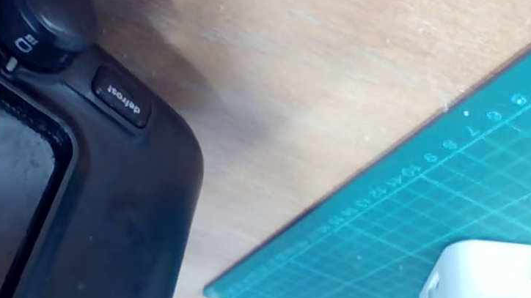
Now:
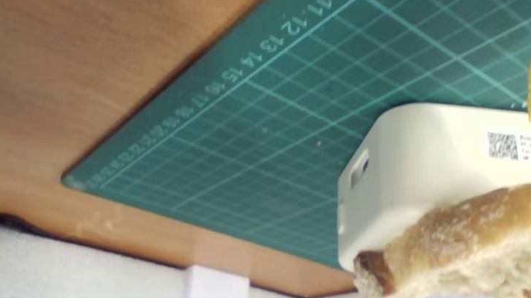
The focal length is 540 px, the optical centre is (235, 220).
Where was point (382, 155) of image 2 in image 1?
[448, 276]
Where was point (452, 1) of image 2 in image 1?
[483, 179]
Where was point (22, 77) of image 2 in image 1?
[194, 222]
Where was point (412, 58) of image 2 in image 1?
[462, 212]
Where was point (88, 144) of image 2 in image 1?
[228, 265]
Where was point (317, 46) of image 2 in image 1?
[394, 204]
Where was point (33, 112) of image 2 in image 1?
[195, 243]
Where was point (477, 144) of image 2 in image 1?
[519, 270]
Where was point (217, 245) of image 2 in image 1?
out of view
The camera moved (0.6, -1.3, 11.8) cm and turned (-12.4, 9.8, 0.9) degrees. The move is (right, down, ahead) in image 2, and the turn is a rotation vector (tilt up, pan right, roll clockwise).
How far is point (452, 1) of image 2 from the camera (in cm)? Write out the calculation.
Match in image 1: (483, 179)
Lens distortion: small
Corrected for the turn = (483, 179) rotated by (12.4, -9.8, -0.9) degrees = (384, 60)
Shift in x = 384 - 452 = -68 px
Pixels from centre = 384 - 235 = 149 px
Depth = (focal length * move right - pixels from centre * move ahead) / shift = (540 * 0.6 - 149 * 11.8) / (-68) = (324 - 1758.2) / (-68) = -1434.2 / (-68) = 21.1 cm
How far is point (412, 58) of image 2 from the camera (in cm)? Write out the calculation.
Match in image 1: (462, 212)
Lens distortion: small
Corrected for the turn = (462, 212) rotated by (12.4, -9.8, -0.9) degrees = (363, 94)
Shift in x = 363 - 412 = -49 px
Pixels from centre = 363 - 235 = 128 px
Depth = (focal length * move right - pixels from centre * move ahead) / shift = (540 * 0.6 - 128 * 11.8) / (-49) = (324 - 1510.4) / (-49) = -1186.4 / (-49) = 24.2 cm
